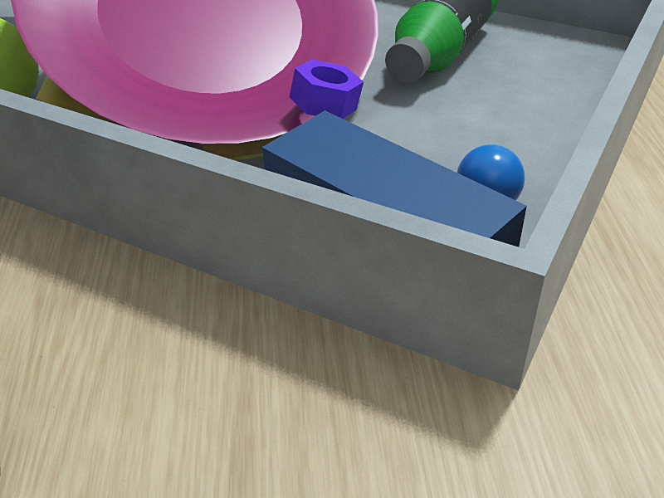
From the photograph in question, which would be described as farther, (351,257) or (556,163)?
(556,163)

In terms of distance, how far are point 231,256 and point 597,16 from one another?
401 mm

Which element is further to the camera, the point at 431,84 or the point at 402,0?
the point at 402,0

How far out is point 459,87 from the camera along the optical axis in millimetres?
566

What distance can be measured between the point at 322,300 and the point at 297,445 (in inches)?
3.15

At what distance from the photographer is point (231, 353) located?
38.0 cm

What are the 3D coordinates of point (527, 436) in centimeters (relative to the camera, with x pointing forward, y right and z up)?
(34.1, 8.8, -8.4)

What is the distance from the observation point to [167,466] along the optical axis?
333 mm

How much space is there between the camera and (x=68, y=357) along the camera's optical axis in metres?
0.381

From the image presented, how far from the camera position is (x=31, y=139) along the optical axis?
42.8 centimetres

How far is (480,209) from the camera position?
38.6cm

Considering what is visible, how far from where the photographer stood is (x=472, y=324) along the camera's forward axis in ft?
1.139

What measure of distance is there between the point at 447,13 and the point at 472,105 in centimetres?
7.1

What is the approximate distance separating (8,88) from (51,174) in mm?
120

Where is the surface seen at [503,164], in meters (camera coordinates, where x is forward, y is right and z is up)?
(0.429, 0.097, 0.048)

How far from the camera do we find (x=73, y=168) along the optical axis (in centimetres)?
42.5

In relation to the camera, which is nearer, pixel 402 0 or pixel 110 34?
pixel 110 34
